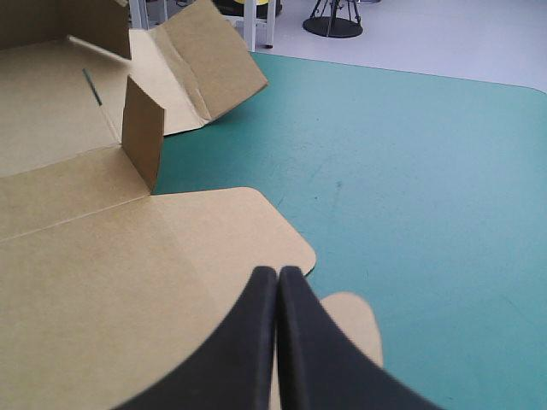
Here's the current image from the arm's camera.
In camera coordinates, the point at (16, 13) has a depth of 517 mm.
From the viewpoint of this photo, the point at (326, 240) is 381 mm away.
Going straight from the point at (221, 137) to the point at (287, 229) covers 170 mm.
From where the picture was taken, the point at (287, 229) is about 385 mm away.
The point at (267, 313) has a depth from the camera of 92 mm.
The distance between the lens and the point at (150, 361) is 275 mm.
